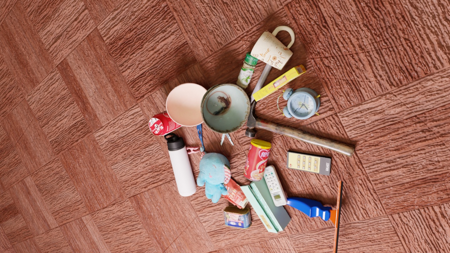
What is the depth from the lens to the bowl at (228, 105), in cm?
101.9
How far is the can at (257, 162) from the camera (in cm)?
103.6
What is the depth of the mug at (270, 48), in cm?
91.2
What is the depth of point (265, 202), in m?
1.048
